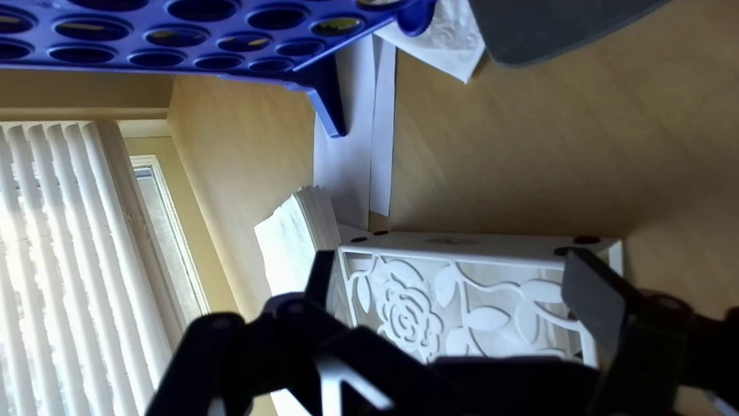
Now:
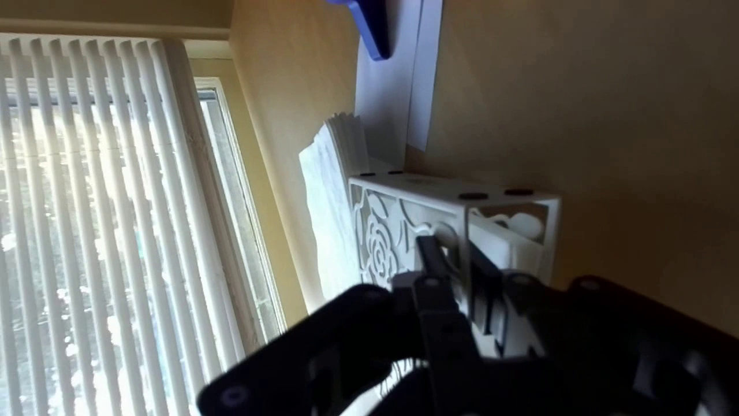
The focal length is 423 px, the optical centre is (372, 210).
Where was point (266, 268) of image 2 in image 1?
hidden
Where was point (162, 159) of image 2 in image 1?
[98, 242]
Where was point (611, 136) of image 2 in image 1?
[551, 193]
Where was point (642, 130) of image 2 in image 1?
[575, 188]
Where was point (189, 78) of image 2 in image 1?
[124, 157]
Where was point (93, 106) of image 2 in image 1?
[19, 192]
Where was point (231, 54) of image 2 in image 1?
[170, 132]
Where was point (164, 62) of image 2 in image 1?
[98, 143]
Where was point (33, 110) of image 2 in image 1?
out of view
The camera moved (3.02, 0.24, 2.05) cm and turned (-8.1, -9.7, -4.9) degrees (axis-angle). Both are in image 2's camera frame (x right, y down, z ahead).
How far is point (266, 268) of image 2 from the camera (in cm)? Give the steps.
Match in image 1: hidden, so can't triangulate
Estimated depth ≈ 60.3 cm
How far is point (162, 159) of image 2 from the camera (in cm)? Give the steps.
Match in image 1: (98, 242)
Lens distortion: small
Without the rotation = (98, 242) rotated by (8.1, 9.7, 4.9) degrees = (191, 163)
Disparity in x = 191 - 162 = 29 px
Pixels from centre = 191 - 372 = -181 px
Depth = (focal length × move right - pixels from centre × move ahead) / disparity = (423 × 3.02 - (-181) × 2.05) / 29 = (1277.46 - (-371.05)) / 29 = 1648.51 / 29 = 56.8 cm
